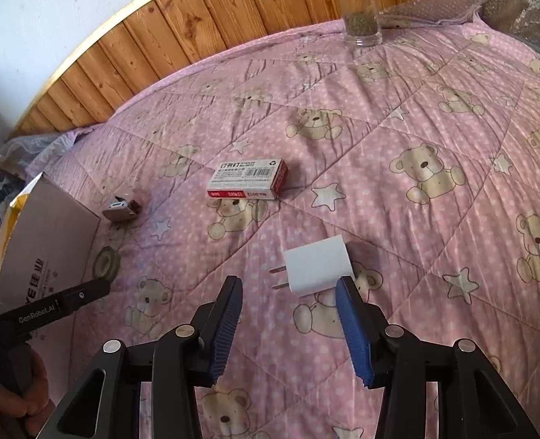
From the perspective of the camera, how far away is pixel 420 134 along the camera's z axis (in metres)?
0.202

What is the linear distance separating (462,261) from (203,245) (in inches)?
8.29

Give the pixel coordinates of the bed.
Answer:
(475,117)

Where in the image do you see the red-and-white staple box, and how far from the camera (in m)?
(248, 179), 0.221 m

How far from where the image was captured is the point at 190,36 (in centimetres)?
41.3

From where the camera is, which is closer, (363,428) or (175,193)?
(363,428)

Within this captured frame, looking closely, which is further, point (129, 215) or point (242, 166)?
point (129, 215)

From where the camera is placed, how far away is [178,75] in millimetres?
483

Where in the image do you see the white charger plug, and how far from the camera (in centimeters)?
(317, 266), 15.9 centimeters

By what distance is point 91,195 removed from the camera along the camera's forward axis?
1.225ft

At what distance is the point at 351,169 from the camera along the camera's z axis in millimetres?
209

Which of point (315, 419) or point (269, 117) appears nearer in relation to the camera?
point (315, 419)

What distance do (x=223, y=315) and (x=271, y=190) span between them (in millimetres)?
134

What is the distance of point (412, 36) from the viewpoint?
310 millimetres

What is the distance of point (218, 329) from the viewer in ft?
0.272

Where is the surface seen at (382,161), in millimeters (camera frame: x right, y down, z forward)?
(97, -51, 202)

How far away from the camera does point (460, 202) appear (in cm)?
15.7

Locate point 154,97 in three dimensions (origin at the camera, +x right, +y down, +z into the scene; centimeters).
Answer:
(-27.0, -27.8, 49.3)

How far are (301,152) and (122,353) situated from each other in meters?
0.220

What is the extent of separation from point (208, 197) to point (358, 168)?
14.8 centimetres
